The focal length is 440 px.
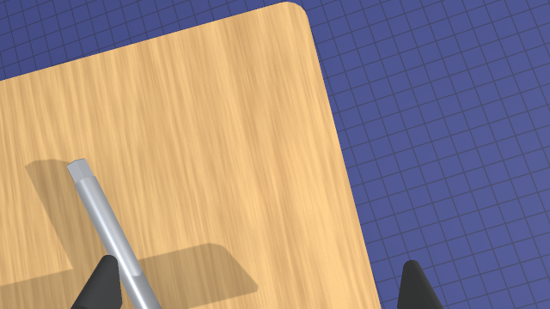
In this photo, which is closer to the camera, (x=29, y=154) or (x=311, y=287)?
(x=311, y=287)

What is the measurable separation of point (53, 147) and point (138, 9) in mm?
81

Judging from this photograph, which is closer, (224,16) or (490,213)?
(490,213)

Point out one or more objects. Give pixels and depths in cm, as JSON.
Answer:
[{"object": "screwdriver", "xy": [113, 235], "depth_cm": 19.5}]

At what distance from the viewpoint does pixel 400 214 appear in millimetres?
196

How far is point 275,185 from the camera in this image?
20.3 cm

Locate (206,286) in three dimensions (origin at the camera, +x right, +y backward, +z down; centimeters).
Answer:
(-3.1, -20.2, 6.0)

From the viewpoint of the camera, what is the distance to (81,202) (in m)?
0.213

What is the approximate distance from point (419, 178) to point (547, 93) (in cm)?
6.7

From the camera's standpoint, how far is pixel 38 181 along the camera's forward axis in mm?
217

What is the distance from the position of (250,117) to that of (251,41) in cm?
3.7

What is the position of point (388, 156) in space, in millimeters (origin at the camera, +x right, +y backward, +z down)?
(51, -199, 1)

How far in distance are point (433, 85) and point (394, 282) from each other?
91mm

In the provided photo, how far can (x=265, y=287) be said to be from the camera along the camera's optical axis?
0.650 feet

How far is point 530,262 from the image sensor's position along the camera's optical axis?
18.7 centimetres

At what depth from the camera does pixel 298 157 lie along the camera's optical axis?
20.3 cm

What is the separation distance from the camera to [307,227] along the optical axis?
0.652 ft
